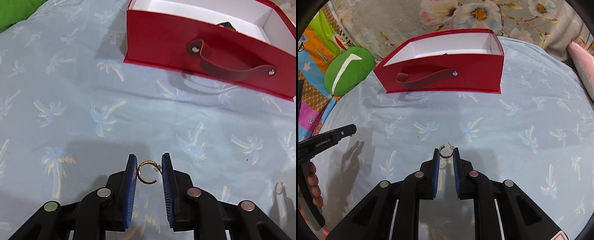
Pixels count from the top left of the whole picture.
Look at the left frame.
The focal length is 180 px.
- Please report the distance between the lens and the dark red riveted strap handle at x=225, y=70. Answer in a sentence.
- The dark red riveted strap handle at x=225, y=70 sits 19.7 cm from the camera.
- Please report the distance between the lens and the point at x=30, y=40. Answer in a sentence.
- The point at x=30, y=40 sits 28.2 cm from the camera.
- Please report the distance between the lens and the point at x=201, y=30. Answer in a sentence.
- The point at x=201, y=30 sits 19.3 cm from the camera.
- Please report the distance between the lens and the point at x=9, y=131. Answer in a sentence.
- The point at x=9, y=131 sits 18.0 cm from the camera.
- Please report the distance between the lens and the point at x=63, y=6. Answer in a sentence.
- The point at x=63, y=6 sits 34.6 cm from the camera.
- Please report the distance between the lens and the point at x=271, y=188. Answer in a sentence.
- The point at x=271, y=188 sits 17.1 cm from the camera.
